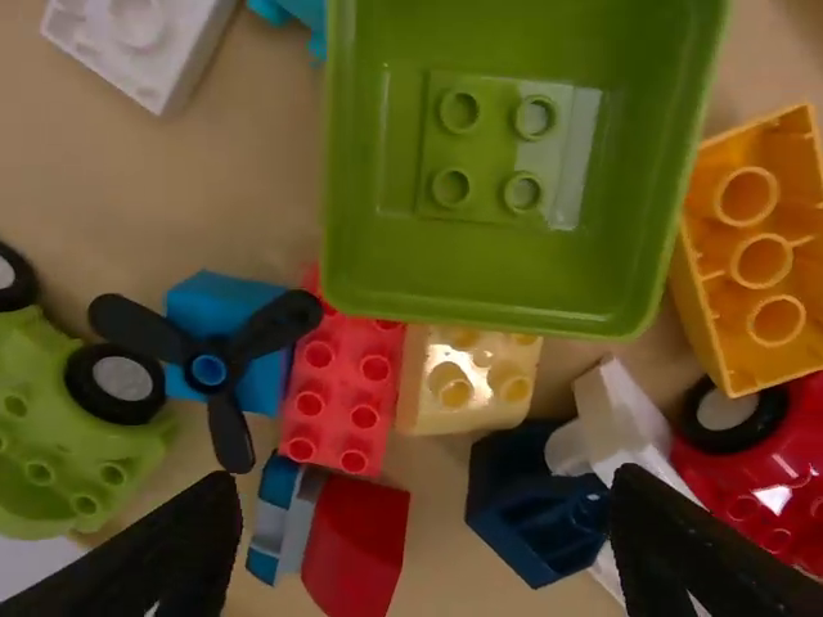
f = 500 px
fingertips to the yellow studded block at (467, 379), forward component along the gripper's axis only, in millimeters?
about 39 millimeters
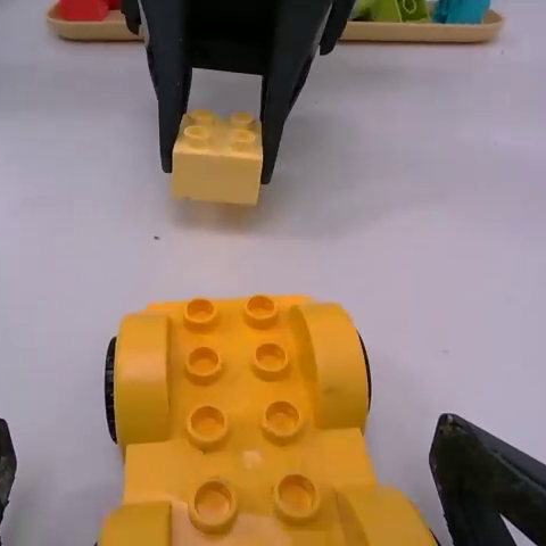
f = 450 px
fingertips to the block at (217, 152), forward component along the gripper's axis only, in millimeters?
about 92 millimeters
